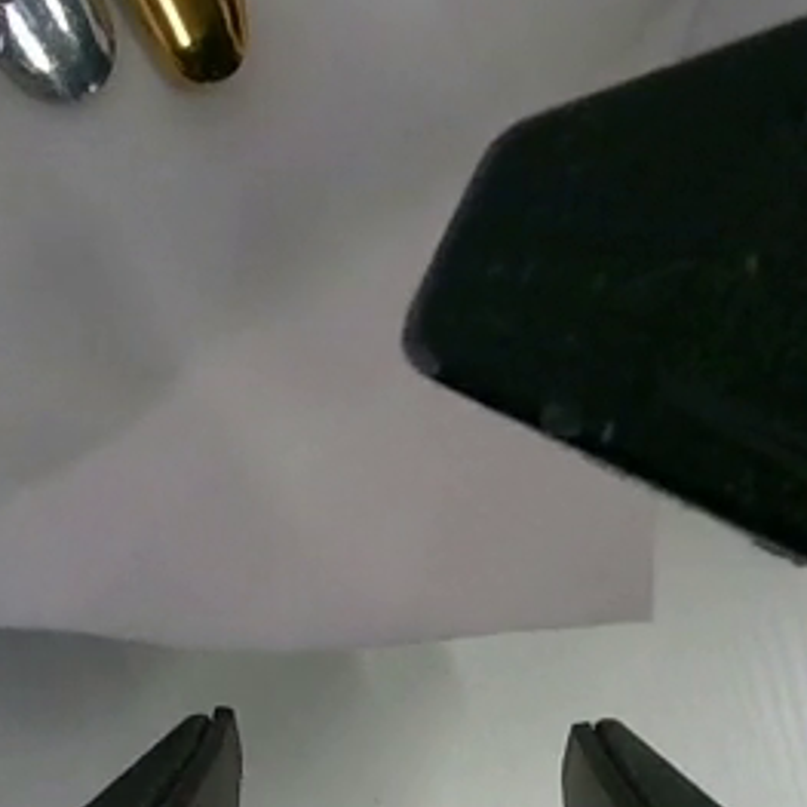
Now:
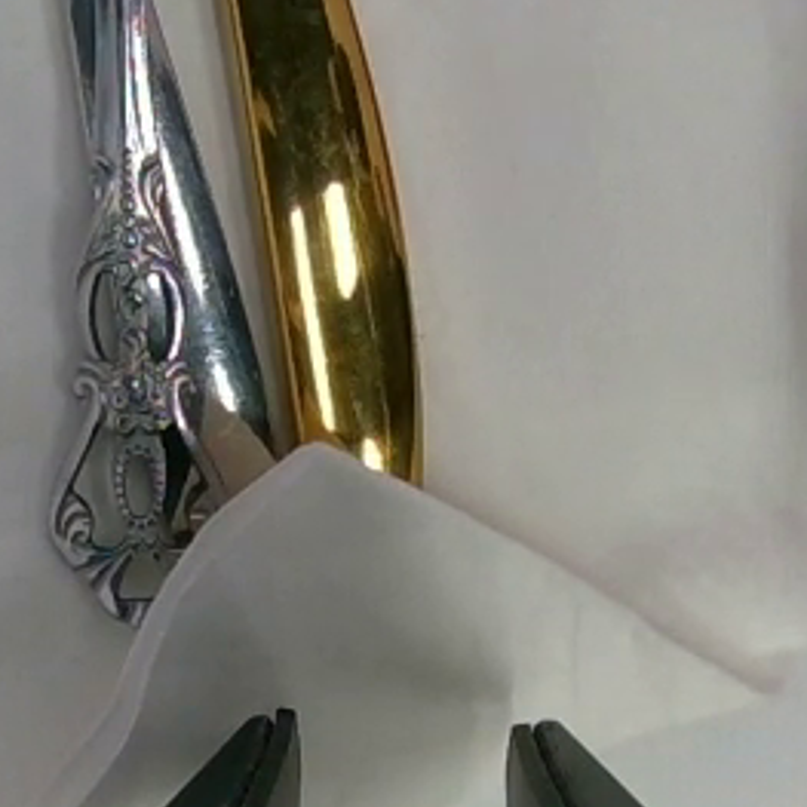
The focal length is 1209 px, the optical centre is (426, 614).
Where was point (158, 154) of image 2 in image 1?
out of view
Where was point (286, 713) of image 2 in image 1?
on the gripper
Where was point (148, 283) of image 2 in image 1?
out of view
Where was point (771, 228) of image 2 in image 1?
out of view
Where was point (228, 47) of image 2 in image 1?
out of view
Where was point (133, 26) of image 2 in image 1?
out of view
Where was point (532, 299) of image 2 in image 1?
out of view
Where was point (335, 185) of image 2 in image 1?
out of view
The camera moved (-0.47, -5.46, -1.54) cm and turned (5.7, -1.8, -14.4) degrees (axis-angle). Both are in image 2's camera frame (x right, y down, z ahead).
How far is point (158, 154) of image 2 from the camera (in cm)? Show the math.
In image 1: out of view, so can't triangulate
Depth ~ 13.3 cm
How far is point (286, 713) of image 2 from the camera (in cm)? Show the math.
In image 1: it moves with the camera, so can't triangulate
Depth ~ 15.0 cm
